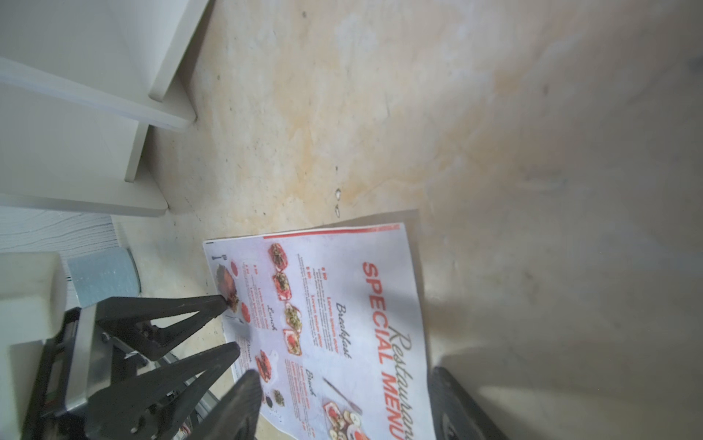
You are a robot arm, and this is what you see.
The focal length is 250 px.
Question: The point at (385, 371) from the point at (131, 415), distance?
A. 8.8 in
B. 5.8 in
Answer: B

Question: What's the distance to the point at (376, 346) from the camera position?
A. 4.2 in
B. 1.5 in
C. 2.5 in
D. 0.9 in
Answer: A

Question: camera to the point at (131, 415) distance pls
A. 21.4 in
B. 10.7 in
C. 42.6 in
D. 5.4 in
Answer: D

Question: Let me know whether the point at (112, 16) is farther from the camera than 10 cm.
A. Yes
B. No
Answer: A

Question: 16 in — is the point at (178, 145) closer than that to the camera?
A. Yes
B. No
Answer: A

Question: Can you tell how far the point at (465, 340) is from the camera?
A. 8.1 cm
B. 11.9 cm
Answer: A

